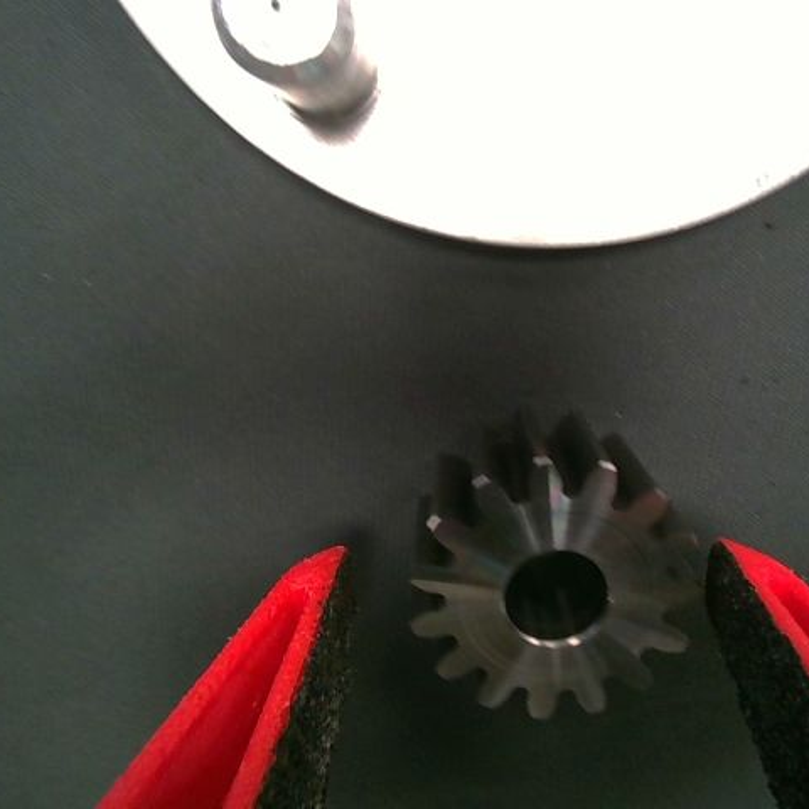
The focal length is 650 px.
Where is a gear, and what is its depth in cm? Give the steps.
Position in the image: (553, 575)
Edge pixels: (422, 533), (689, 600)
Apparent size = √((689 - 422)² + (600 - 533)²) = 275 px
Real size ≈ 3.9 cm
Distance = focal length × real size / apparent size = 650 × 3.9 / 275 = 9.2 cm
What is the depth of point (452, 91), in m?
0.088
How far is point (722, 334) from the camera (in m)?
0.108
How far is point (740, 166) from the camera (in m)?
0.094
